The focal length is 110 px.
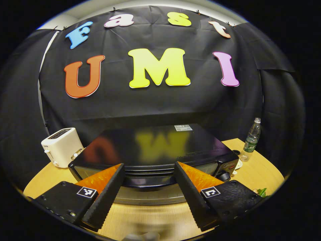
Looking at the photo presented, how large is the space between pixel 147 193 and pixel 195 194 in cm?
13.4

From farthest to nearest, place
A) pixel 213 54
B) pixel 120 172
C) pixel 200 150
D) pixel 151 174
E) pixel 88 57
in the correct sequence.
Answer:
pixel 213 54, pixel 88 57, pixel 200 150, pixel 151 174, pixel 120 172

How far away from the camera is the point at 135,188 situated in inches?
4.84

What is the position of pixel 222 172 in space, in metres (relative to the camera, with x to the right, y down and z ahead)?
(0.123, 0.112, 0.158)

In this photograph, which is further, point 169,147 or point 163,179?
point 169,147

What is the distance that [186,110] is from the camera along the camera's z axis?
0.587 m

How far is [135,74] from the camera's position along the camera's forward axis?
1.724 feet

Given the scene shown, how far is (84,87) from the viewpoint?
49.1 cm

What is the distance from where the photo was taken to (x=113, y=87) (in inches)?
20.53

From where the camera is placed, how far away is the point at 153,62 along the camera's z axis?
524 millimetres

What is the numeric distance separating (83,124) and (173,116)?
551 mm

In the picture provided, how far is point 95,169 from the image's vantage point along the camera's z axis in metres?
0.138

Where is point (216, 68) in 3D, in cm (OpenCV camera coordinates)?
(37.2, -38.1, 54.8)

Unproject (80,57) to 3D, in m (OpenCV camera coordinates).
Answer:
(-0.525, -0.495, 0.440)

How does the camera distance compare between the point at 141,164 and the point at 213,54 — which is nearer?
the point at 141,164

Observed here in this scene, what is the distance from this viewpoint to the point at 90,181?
0.077 meters

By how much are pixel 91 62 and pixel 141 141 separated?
0.643m

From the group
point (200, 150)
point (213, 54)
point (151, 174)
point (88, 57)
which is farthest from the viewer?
point (213, 54)

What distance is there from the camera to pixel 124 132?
0.985 feet

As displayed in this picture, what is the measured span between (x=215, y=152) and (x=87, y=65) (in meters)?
0.781

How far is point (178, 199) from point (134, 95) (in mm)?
542

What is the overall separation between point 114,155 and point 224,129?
28.16 inches
